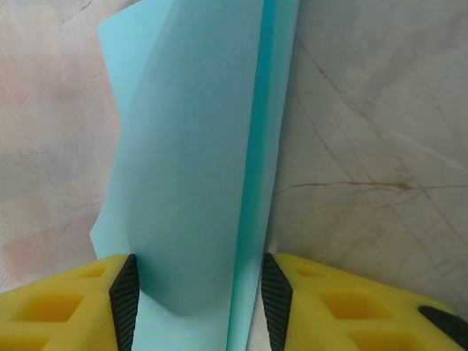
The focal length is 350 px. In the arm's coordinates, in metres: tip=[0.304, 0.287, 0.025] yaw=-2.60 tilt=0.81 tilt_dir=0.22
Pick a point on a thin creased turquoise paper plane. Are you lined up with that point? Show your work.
Thin creased turquoise paper plane: pixel (197, 55)
Going straight down, the gripper lands at: (202, 269)
Gap right in the image: about 0.001 m
Gap up in the image: about 0.056 m
Image right, in the arm's axes = (cos(yaw), sin(yaw)) = (cos(-2.60), sin(-2.60)) = (-0.857, -0.516)
Image up, in the arm's axes = (-sin(yaw), cos(yaw)) = (0.516, -0.857)
Move = gap right * image right + gap up * image up = 0.001 * (-0.857, -0.516) + 0.056 * (0.516, -0.857) = (0.028, -0.049) m
Goal = tip + move = (0.304, 0.287) + (0.028, -0.049) = (0.332, 0.238) m
Length of the move = sqrt(0.028^2 + (-0.049)^2) = 0.056 m
Lined up (within 0.02 m)? 0.056 >= 0.02, so no
